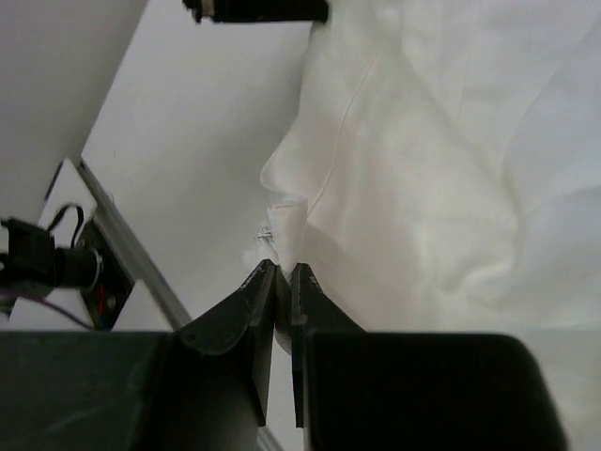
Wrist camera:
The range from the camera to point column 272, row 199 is 0.376 m.
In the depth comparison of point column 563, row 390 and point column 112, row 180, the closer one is point column 563, row 390.
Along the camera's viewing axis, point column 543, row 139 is 0.242 m out.
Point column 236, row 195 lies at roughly 0.413 m from the camera.
